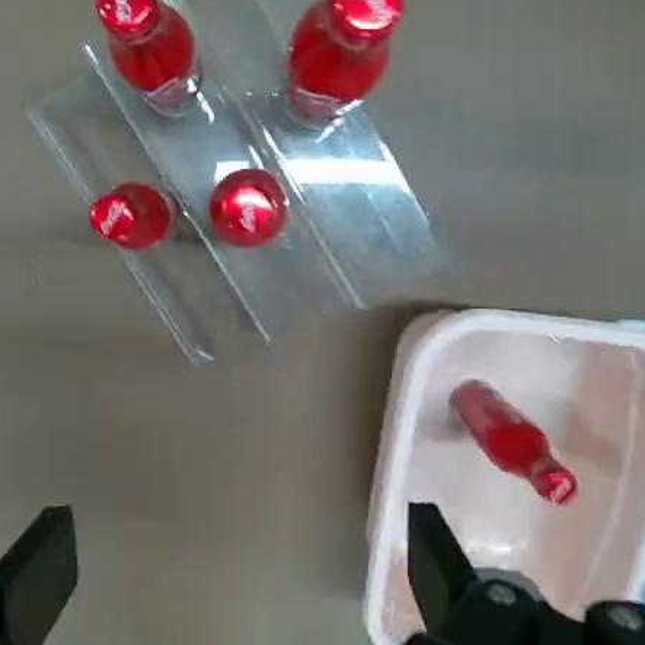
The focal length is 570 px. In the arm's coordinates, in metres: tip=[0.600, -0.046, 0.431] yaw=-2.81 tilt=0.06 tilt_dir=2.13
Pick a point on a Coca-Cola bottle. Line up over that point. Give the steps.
Coca-Cola bottle: pixel (338, 53)
Going straight down, the gripper lands at: (264, 291)
Error right in the image ≈ 0.038 m
Error up in the image ≈ 0.152 m
Image right, in the arm's axes = (cos(yaw), sin(yaw)) = (cos(-2.81), sin(-2.81)) = (-0.946, -0.326)
Image up, in the arm's axes = (-sin(yaw), cos(yaw)) = (0.326, -0.946)
Move = error right · image right + error up · image up = 0.038 · (-0.946, -0.326) + 0.152 · (0.326, -0.946) = (0.014, -0.156) m
New position = tip + move = (0.600, -0.046) + (0.014, -0.156) = (0.614, -0.202) m
Distance to move = √(0.014² + (-0.156)²) = 0.157 m
Lined up to begin with (within 0.02 m)? 0.157 ≥ 0.02, so no
